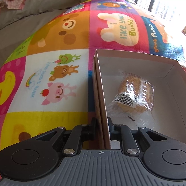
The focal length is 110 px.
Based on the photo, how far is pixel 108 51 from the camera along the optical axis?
172 millimetres

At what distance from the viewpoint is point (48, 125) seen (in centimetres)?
16.3

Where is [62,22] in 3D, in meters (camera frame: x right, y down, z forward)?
(-0.109, -0.240, 0.296)

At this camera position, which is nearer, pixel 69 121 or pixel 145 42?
pixel 69 121

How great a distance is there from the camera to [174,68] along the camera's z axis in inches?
7.31

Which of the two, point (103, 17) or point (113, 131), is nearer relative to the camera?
point (113, 131)

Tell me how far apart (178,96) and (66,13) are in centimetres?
48.9

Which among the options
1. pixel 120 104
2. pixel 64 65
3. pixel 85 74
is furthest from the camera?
pixel 64 65

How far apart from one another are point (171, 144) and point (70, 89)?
0.610 feet

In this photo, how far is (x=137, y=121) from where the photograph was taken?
0.530 feet

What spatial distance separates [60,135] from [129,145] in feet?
0.182

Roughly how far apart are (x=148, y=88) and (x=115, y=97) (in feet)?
0.229

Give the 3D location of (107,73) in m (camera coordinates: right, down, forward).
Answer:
(0.029, -0.039, 0.206)

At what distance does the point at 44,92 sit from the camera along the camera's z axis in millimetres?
204

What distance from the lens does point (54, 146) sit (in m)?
0.067

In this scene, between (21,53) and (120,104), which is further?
(21,53)

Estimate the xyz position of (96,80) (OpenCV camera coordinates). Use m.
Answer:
(0.005, -0.017, 0.147)

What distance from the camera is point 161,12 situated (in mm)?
1699

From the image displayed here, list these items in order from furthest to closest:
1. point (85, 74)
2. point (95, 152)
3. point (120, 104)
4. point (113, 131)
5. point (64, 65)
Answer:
point (64, 65) > point (85, 74) > point (120, 104) > point (113, 131) > point (95, 152)

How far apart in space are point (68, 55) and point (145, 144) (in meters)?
0.281

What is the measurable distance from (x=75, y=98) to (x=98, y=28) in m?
0.238

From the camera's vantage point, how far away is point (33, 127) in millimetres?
160

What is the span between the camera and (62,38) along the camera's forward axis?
0.281 metres
